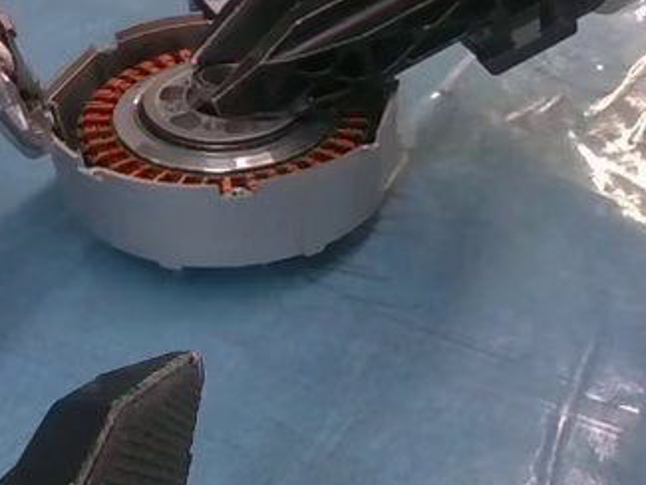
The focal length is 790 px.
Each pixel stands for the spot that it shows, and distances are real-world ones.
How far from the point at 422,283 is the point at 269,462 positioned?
0.063 metres

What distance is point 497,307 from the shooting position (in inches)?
7.34

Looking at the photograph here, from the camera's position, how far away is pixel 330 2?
0.193m

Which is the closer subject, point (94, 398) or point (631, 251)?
point (94, 398)

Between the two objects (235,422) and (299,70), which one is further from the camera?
(299,70)

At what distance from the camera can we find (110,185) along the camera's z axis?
185 mm

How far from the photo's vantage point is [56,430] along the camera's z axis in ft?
0.253

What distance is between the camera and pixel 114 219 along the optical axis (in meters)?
0.190

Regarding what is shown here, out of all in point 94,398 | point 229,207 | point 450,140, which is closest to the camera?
point 94,398

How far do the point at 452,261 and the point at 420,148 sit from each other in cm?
5.3

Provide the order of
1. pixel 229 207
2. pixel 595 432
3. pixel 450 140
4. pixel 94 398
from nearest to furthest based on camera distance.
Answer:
1. pixel 94 398
2. pixel 595 432
3. pixel 229 207
4. pixel 450 140

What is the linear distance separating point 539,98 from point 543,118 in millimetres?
14

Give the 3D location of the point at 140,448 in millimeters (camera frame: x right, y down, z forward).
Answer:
(-19, 22, 82)

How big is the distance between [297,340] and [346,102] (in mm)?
65

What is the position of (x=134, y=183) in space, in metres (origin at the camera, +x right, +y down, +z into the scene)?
(-0.042, -0.013, 0.182)

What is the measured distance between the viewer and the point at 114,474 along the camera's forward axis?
0.244 feet

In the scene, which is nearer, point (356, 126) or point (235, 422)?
point (235, 422)

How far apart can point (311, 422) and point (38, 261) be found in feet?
0.292

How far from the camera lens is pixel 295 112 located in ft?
0.664

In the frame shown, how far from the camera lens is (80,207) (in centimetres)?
19.8

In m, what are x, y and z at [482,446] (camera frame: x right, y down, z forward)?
(0.033, 0.042, 0.156)

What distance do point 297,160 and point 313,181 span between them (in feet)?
0.038

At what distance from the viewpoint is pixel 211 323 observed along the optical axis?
0.607 ft
